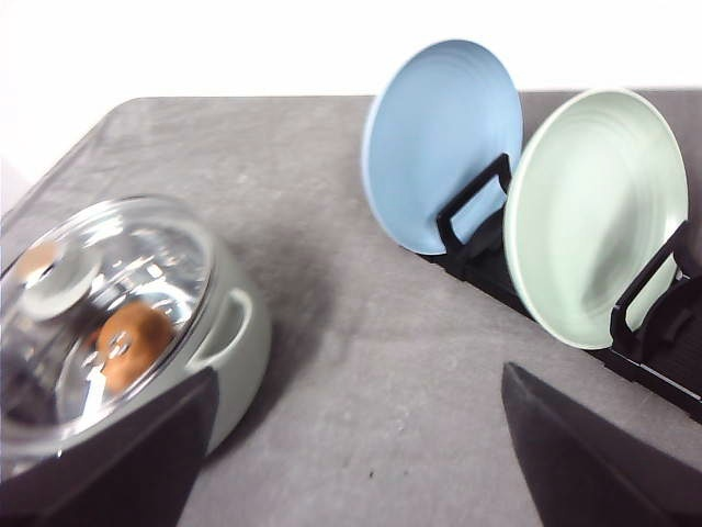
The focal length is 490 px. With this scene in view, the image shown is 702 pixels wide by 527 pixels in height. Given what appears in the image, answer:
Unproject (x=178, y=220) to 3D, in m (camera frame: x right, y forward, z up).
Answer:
(-0.177, 0.482, 0.041)

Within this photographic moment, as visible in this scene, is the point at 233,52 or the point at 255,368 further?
the point at 233,52

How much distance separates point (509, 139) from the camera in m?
0.518

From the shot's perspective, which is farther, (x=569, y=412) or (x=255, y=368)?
(x=255, y=368)

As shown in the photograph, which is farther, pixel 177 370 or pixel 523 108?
pixel 523 108

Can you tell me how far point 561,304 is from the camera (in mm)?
396

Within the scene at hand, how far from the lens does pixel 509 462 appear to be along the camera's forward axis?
1.280ft

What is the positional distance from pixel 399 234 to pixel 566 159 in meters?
0.157

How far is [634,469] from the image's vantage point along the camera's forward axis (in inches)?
3.08

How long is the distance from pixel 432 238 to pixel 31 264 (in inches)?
13.78

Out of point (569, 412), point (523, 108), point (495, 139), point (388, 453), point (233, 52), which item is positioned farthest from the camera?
point (233, 52)

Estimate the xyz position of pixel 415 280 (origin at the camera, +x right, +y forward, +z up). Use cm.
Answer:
(5.8, 52.7, -2.0)

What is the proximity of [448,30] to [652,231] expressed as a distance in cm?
38.7

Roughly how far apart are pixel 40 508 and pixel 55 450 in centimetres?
35.4

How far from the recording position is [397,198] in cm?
47.3

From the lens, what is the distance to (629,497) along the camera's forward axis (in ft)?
0.249

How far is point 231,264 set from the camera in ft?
1.481

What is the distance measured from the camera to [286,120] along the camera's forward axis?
798 mm

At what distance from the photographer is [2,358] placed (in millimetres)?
459

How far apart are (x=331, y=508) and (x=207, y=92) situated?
2.546 ft

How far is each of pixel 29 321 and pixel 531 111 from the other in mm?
623

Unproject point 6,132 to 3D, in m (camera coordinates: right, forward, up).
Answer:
(-0.872, 1.222, 0.320)

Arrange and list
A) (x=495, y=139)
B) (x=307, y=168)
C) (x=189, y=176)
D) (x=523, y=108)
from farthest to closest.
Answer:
1. (x=189, y=176)
2. (x=307, y=168)
3. (x=523, y=108)
4. (x=495, y=139)
